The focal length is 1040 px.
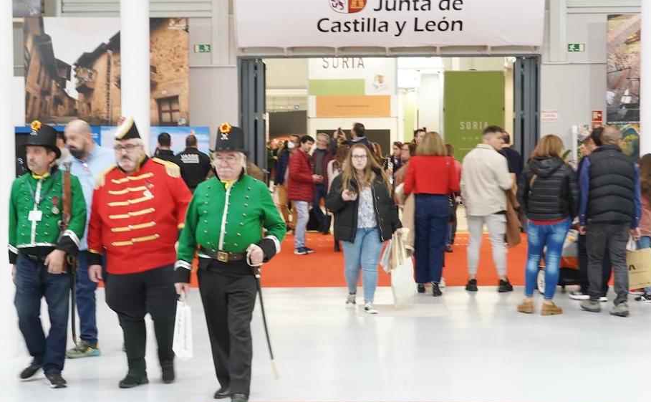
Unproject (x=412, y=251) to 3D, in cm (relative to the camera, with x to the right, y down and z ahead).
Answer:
(75, 44, 904)

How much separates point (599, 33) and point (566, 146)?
5.86ft

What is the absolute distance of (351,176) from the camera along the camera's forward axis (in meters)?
8.61

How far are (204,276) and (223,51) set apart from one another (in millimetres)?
11106

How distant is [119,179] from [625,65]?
11289 mm

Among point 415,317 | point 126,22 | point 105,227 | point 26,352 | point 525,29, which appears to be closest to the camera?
point 105,227

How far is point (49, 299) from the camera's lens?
5951 millimetres

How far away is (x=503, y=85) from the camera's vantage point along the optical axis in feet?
58.9

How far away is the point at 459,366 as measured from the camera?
255 inches

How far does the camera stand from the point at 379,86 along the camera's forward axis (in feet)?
73.6

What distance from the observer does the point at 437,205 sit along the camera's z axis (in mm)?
9645

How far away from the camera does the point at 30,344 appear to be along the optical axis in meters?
6.10

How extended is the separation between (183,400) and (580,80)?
1170 cm

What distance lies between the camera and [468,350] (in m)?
7.02

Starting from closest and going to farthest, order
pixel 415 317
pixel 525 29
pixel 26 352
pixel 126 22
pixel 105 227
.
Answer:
pixel 105 227 < pixel 26 352 < pixel 415 317 < pixel 126 22 < pixel 525 29

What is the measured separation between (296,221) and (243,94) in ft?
11.2

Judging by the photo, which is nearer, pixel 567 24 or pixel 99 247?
pixel 99 247

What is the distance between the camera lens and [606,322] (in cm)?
820

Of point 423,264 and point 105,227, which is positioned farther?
point 423,264

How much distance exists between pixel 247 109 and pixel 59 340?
1054 cm

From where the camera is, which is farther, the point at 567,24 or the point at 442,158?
the point at 567,24

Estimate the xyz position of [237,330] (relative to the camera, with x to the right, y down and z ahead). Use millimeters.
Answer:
(-454, 668, 5355)

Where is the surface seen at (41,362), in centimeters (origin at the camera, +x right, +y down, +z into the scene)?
(-168, 95, 613)
